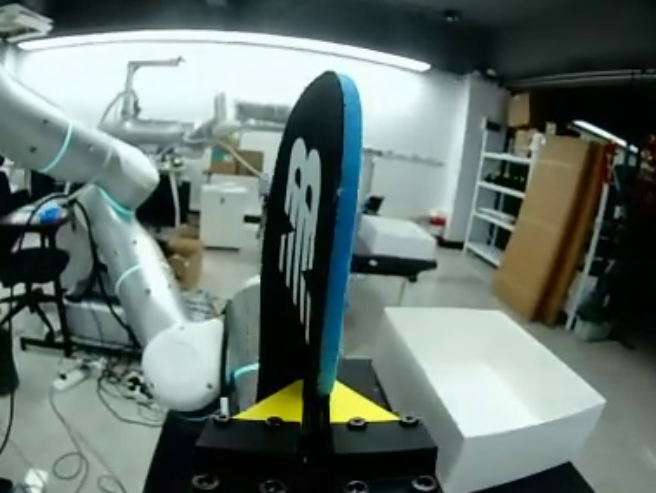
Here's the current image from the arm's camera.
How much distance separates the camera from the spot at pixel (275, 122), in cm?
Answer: 147.5 cm
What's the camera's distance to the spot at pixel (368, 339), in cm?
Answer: 239.1 cm
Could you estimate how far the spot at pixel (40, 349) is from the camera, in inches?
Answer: 62.3 in
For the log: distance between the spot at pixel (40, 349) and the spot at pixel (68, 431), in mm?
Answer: 727 mm
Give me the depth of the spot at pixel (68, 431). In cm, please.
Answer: 114.1 cm
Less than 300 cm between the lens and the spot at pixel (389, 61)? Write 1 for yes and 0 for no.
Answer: 0
